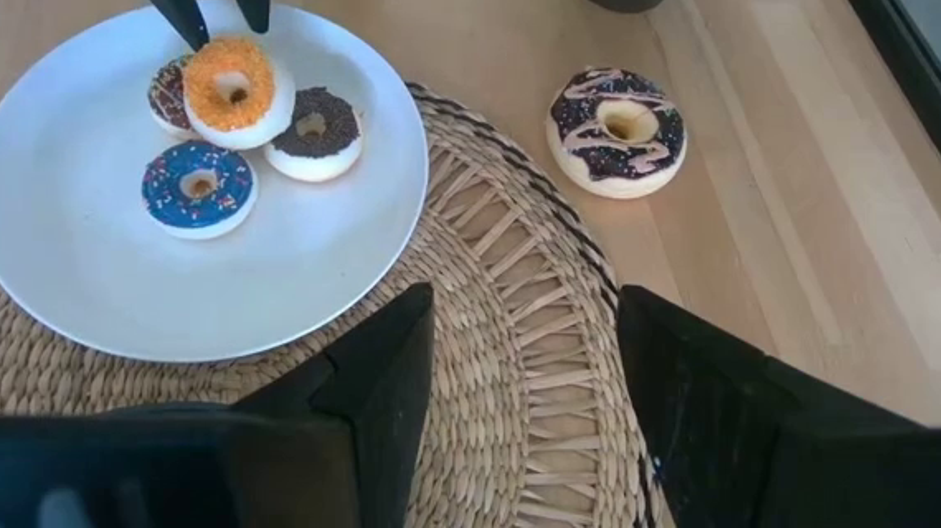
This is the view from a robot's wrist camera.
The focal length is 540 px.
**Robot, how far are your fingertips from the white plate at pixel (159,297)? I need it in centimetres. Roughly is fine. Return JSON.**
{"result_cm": 20}

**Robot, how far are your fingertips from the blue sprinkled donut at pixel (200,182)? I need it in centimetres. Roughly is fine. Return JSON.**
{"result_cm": 20}

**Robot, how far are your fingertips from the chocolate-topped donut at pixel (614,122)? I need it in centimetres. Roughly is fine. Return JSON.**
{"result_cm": 23}

